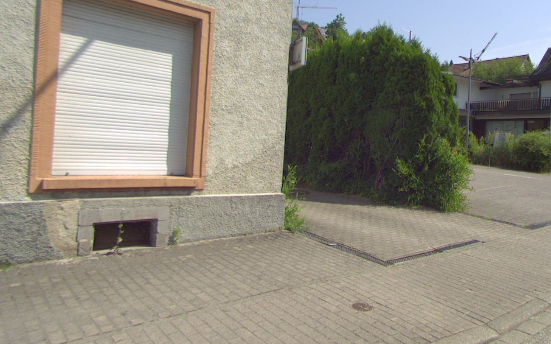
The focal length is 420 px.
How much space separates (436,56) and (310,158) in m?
3.97

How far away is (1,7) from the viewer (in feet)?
13.8

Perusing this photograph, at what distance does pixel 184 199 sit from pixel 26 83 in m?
2.03

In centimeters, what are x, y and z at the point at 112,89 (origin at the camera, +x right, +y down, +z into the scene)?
(-187, -93, 506)

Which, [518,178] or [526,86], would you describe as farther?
[526,86]

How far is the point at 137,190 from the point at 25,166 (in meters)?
1.11

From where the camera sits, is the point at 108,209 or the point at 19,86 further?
the point at 108,209

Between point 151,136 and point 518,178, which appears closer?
point 151,136

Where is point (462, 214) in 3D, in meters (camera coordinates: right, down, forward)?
(3.53, 0.78, 7.66)

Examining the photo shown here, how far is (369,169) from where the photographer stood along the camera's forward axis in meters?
10.0

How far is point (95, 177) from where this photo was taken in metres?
4.88

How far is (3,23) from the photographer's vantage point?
426 centimetres

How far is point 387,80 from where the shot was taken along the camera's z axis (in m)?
9.15

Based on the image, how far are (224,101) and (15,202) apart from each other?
98.9 inches

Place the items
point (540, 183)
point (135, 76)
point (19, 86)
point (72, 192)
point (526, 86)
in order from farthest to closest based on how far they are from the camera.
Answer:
point (526, 86) > point (540, 183) > point (135, 76) > point (72, 192) > point (19, 86)

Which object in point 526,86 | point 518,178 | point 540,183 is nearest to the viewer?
point 540,183

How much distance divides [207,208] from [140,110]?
142cm

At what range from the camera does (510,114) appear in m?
33.5

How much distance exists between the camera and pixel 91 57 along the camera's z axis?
4.89 metres

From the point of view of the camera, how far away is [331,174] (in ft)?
33.0

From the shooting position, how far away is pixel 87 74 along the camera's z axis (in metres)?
4.89

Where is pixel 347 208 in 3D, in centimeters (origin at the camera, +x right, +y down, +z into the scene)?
(139, 66, 801)

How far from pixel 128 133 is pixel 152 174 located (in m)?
0.55
